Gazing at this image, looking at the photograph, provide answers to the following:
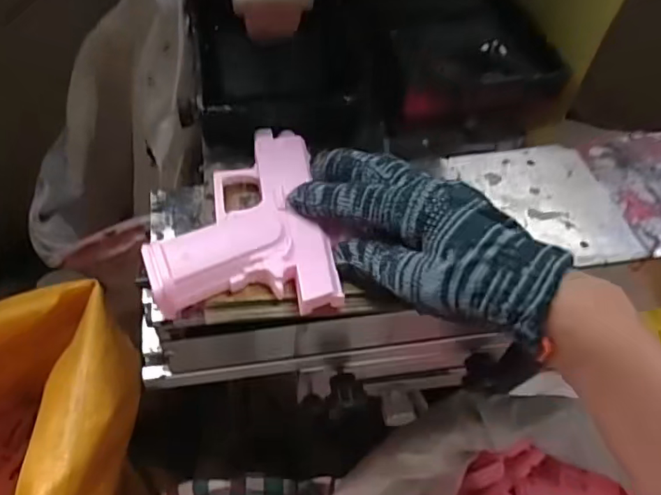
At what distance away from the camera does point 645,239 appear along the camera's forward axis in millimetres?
362

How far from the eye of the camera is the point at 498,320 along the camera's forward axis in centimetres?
25.3

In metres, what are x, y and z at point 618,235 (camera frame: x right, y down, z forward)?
(0.177, -0.006, 0.363)

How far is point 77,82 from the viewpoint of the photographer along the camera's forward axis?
0.712 metres

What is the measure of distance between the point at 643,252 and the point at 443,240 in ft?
0.544

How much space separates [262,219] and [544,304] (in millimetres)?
153

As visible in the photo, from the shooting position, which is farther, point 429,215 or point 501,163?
point 501,163

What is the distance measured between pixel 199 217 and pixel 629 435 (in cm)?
25.9

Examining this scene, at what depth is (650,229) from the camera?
368 mm

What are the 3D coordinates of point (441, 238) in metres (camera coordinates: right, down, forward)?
(0.050, -0.004, 0.261)

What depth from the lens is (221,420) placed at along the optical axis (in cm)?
94.1

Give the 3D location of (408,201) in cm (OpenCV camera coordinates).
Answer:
(3.7, -2.2, 27.3)

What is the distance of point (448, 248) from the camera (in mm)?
257

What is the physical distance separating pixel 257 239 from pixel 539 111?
0.276 metres

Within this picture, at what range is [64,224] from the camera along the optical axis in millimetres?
727

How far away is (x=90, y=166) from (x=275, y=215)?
56.2cm

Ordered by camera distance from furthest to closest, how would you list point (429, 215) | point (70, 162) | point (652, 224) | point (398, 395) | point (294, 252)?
1. point (70, 162)
2. point (398, 395)
3. point (652, 224)
4. point (294, 252)
5. point (429, 215)

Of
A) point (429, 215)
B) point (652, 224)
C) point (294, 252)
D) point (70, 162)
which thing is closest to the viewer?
point (429, 215)

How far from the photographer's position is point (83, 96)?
28.33 inches

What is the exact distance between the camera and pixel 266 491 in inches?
19.59

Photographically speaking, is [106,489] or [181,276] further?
[106,489]

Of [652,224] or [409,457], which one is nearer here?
[652,224]

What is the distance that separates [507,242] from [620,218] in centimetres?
15.3
